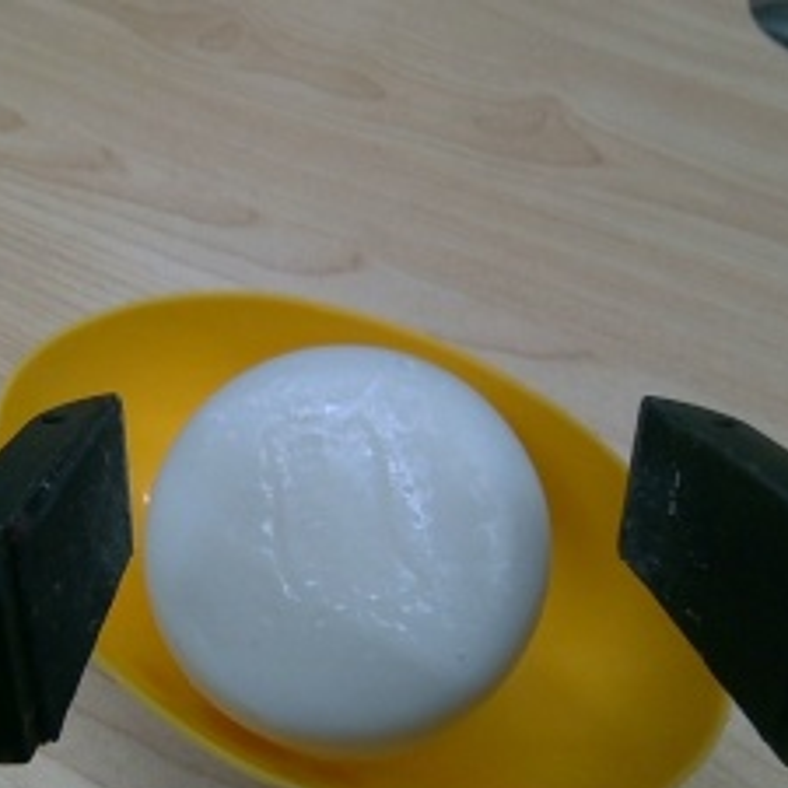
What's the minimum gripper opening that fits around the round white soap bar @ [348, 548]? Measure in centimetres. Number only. 6.1
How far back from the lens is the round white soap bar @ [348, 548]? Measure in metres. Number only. 0.114
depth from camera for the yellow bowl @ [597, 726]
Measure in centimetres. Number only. 12.0
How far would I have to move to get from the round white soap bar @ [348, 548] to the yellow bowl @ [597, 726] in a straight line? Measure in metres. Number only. 0.050
